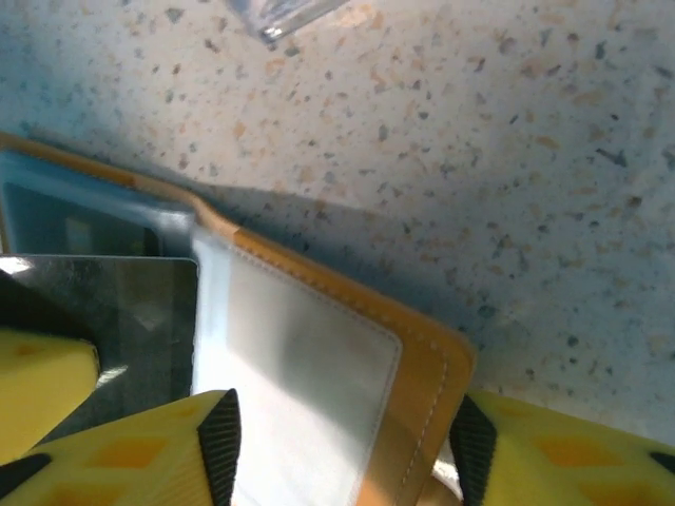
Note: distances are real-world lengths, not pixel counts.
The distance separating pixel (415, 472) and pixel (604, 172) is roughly 6.9 cm.
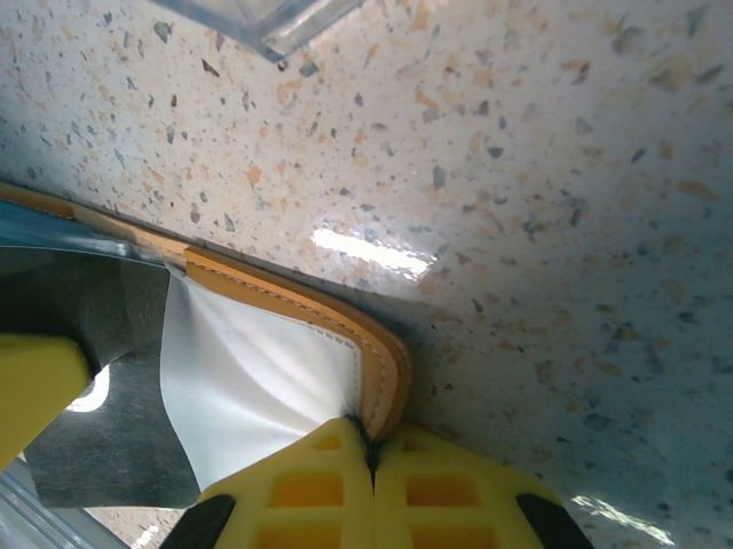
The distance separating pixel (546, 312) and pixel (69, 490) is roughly 16.0 cm.
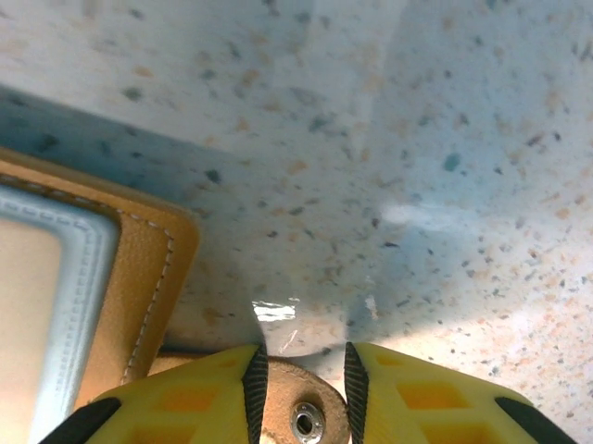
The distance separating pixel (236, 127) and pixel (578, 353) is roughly 14.0 cm.
